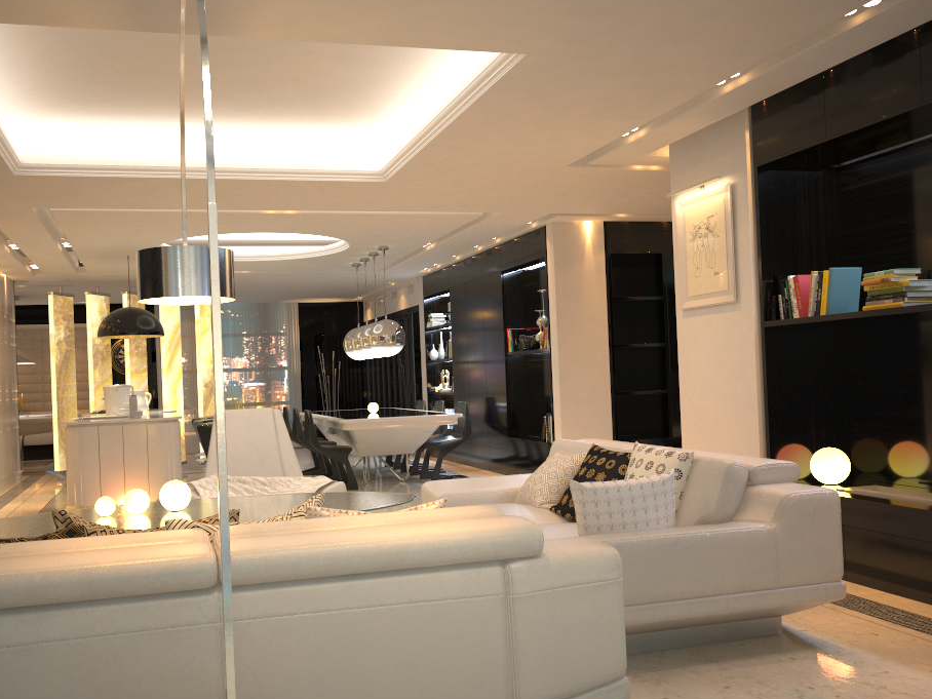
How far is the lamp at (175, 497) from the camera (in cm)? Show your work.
Edges: (158, 495), (191, 495)
Real size ≈ 15.1 cm
Apparent size = 191 − 158 = 33 px
Focal length ≈ 910 px
Depth = focal length × real size / apparent size = 910 × 15.1 / 33 = 416.4 cm
